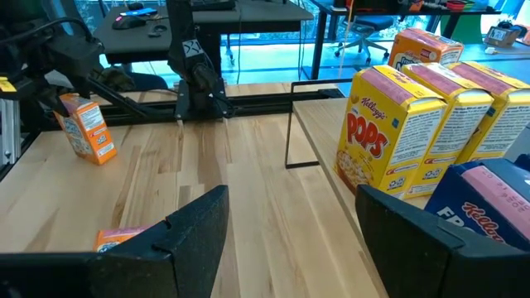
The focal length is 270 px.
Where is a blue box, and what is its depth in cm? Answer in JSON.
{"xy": [457, 203], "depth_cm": 14.6}
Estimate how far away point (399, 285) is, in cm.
7.6
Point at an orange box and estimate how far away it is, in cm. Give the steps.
Location: (84, 125)
Edge pixels: (69, 95), (103, 163)
Size in pixels = sqrt((103 - 69)**2 + (163 - 95)**2) = 76 px
True size ~ 13.7 cm
Distance from the camera = focal length * true size / size in pixels = 270 * 13.7 / 76 = 48.7 cm
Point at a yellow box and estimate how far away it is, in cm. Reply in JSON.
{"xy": [394, 108], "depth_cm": 21.0}
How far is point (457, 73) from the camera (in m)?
0.25
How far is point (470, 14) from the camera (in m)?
2.36
